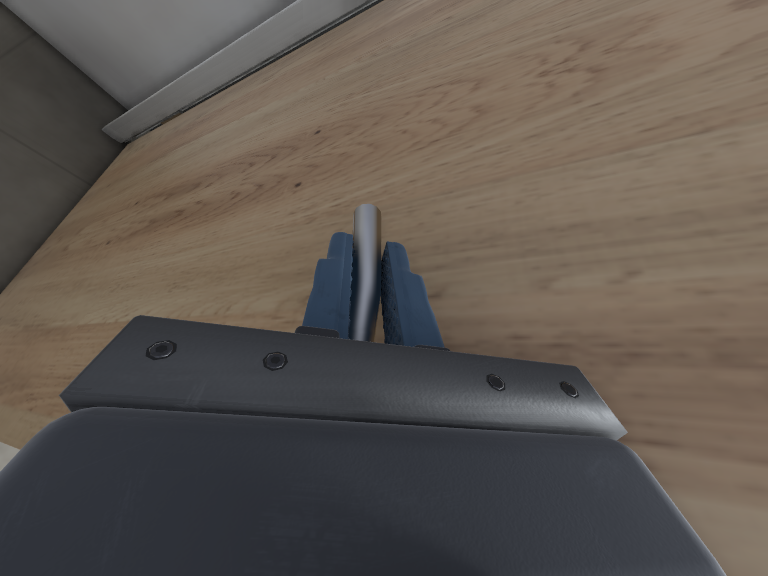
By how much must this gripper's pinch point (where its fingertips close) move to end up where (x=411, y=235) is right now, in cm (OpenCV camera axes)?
(3.1, -2.2, 6.5)

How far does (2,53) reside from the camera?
0.690 meters

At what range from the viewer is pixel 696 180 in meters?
0.152

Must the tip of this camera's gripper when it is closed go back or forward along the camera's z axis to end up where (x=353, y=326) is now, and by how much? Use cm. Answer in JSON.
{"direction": "back", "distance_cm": 3.4}

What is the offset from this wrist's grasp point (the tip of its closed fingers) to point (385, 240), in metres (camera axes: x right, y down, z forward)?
(0.011, -0.020, 0.074)

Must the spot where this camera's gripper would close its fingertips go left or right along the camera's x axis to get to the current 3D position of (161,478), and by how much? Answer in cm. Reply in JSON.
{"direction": "left", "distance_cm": 2.0}

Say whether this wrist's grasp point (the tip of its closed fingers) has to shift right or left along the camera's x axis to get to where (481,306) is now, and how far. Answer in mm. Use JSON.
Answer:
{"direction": "right", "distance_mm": 68}

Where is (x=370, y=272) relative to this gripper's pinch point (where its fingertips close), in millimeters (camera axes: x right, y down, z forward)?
(3, 11, -20)

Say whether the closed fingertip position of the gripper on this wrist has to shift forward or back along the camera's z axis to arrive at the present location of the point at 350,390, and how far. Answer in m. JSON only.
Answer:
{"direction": "back", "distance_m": 0.095}

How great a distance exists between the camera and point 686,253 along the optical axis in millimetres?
138

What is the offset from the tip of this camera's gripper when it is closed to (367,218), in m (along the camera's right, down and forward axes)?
(0.001, -0.020, 0.002)

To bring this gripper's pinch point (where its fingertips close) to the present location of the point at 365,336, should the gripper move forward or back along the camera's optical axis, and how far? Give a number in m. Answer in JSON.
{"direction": "back", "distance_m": 0.035}

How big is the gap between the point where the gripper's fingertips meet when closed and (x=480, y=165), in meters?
0.136

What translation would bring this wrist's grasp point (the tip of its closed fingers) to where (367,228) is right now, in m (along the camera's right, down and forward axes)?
(0.001, -0.013, -0.003)

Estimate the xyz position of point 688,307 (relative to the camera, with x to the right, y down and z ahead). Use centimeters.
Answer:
(13.8, 0.9, 12.7)

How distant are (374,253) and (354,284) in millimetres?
21

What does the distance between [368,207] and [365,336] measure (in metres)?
0.079

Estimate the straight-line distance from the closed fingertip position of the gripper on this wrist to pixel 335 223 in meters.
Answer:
0.124

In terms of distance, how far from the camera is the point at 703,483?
10.2cm
